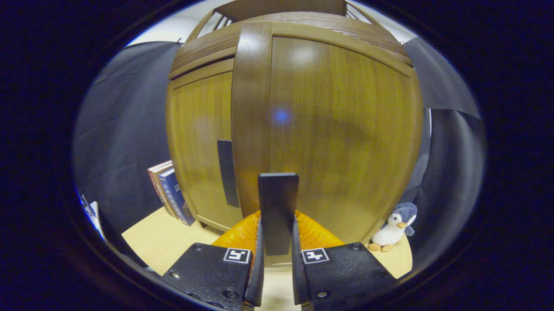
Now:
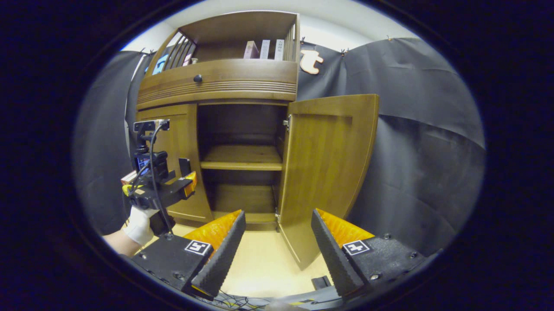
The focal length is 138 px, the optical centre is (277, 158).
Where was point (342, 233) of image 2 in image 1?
on the gripper
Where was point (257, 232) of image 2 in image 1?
hidden
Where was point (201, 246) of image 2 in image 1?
on the gripper
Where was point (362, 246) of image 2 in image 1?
on the gripper
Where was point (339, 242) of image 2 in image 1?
on the gripper
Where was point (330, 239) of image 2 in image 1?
on the gripper
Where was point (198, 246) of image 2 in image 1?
on the gripper
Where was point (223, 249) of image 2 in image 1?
on the gripper
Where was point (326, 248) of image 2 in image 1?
on the gripper
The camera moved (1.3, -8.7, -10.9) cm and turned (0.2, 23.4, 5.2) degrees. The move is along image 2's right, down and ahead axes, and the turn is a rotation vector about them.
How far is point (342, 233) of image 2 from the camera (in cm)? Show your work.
Same point in image 1: it moves with the camera, so can't triangulate
Estimated depth ≈ 8.9 cm
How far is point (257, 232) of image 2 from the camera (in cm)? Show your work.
Same point in image 1: hidden, so can't triangulate
Estimated depth ≈ 55.0 cm
